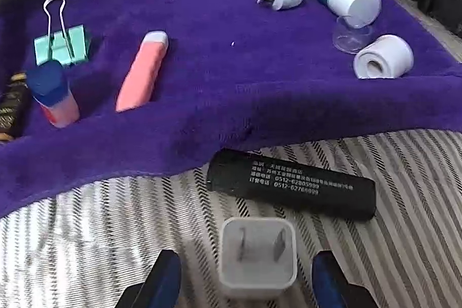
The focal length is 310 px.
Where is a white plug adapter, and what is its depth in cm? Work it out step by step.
Position in the image: (258, 258)
Edge pixels: (218, 258), (297, 258)
Span in pixels = 297 - 218 = 79 px
Real span ~ 2.7 cm
Depth = focal length * real span / span in pixels = 310 * 2.7 / 79 = 10.6 cm
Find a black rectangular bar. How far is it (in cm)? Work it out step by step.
Position in the image: (290, 184)
Edge pixels: (208, 167), (376, 204)
Span in pixels = sqrt((376 - 208)**2 + (204 - 167)**2) = 172 px
Real span ~ 7.9 cm
Depth = focal length * real span / span in pixels = 310 * 7.9 / 172 = 14.2 cm
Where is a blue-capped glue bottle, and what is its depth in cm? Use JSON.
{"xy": [50, 94], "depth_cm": 13.2}
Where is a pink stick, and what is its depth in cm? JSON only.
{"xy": [142, 72], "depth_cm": 16.5}
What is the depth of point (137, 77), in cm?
16.3
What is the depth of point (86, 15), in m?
0.220
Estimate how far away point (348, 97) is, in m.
0.138
